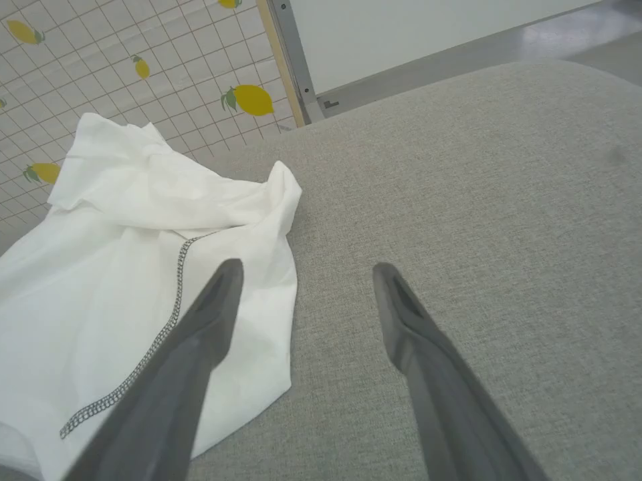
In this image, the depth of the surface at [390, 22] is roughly 0.846 meters.
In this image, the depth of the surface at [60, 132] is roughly 0.709 meters.
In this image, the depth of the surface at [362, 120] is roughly 0.325 meters.
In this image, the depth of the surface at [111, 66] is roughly 0.635 meters.
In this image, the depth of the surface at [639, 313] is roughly 0.168 meters.
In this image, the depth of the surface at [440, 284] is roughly 0.194 meters.
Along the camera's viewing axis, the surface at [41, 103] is 0.656 meters out.
